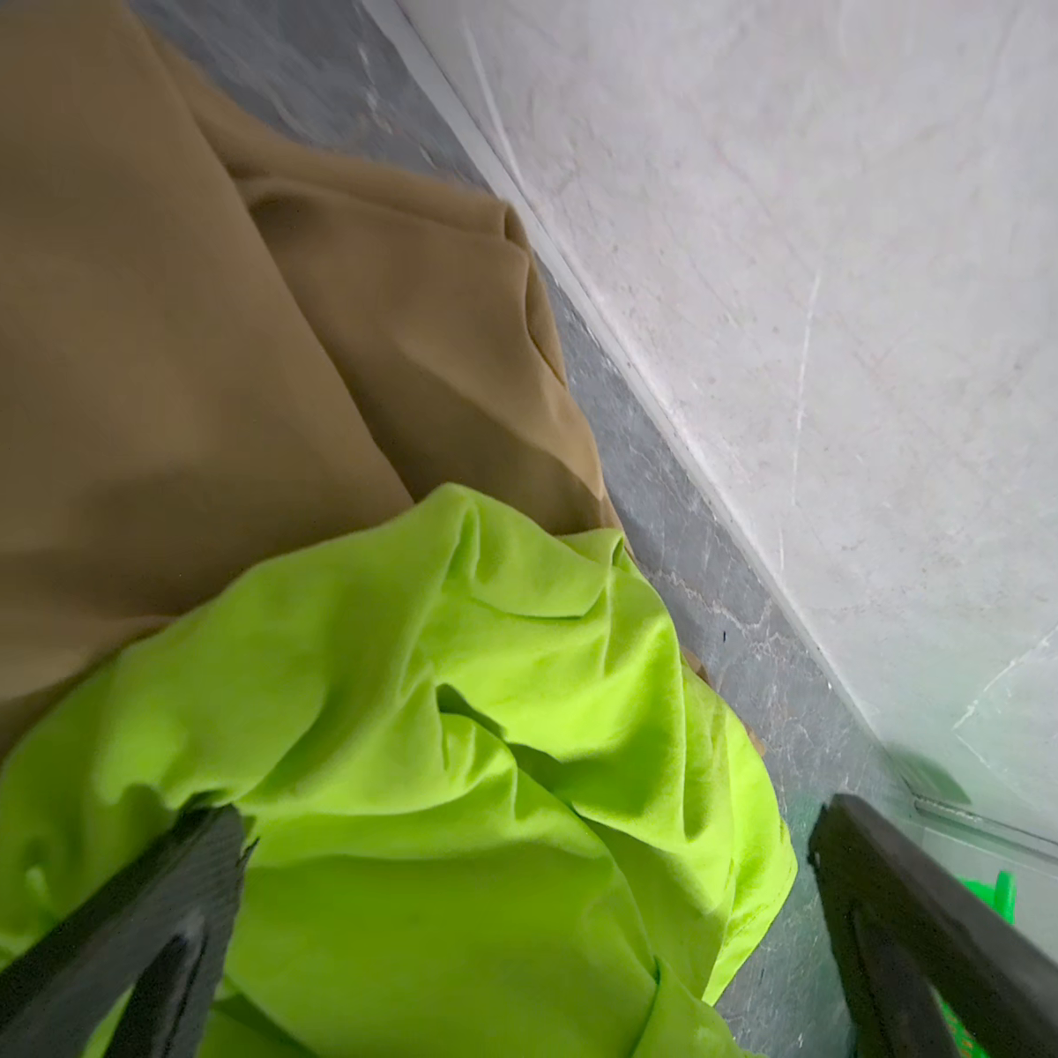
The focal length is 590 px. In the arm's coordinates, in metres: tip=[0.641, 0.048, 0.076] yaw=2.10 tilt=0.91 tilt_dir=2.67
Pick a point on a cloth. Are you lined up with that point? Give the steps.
Cloth: at (93, 346)
Where the gripper would land if lowered vertically: (448, 806)
Offset right in the picture ~ -0.046 m
Offset up in the picture ~ 0.074 m
Picture right, in the arm's axes = (cos(yaw), sin(yaw)) = (cos(2.10), sin(2.10)) = (-0.505, 0.863)
Picture up, in the arm's axes = (-sin(yaw), cos(yaw)) = (-0.863, -0.505)
Move = offset right * picture right + offset up * picture up = -0.046 * (-0.505, 0.863) + 0.074 * (-0.863, -0.505) = (-0.041, -0.077) m
Target = tip + move = (0.641, 0.048) + (-0.041, -0.077) = (0.600, -0.029) m
Distance to move = sqrt((-0.041)**2 + (-0.077)**2) = 0.087 m
Lined up (within 0.02 m)? 0.087 >= 0.02, so no
